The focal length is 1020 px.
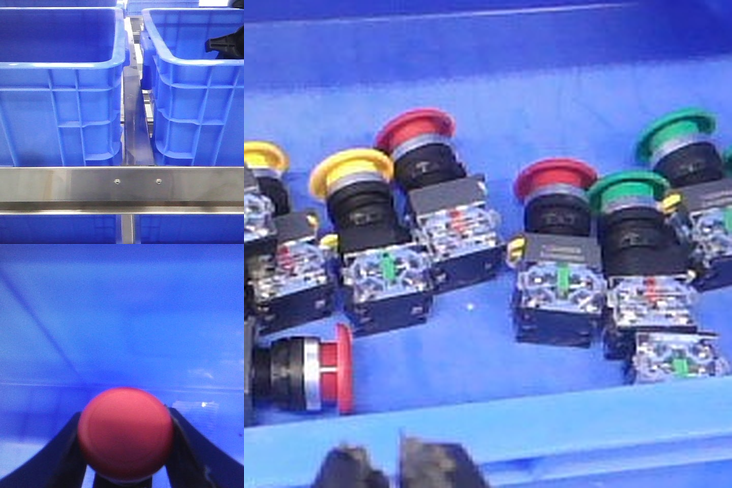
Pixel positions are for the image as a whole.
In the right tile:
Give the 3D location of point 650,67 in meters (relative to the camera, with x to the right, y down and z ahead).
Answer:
(0.082, -0.090, 0.538)

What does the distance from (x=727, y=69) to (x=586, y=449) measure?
35.1 cm

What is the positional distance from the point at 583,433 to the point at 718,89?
1.096ft

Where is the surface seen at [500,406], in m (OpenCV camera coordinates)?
(0.003, 0.038, 0.238)

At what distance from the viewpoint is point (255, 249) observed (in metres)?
0.38

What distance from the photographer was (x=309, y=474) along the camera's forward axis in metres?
0.22

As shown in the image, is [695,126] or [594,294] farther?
[695,126]

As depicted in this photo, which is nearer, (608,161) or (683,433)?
(683,433)

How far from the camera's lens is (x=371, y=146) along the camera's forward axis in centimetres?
48.2

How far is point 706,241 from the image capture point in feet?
1.45

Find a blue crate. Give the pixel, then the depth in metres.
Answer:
(722, 424), 0.243 metres

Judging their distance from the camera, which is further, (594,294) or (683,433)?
(594,294)

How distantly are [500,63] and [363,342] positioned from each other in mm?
178

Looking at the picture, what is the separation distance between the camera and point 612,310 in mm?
415

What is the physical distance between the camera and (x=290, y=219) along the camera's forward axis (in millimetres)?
417

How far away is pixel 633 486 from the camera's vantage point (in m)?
0.29

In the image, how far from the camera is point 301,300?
1.329 ft

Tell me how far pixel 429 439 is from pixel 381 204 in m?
0.21
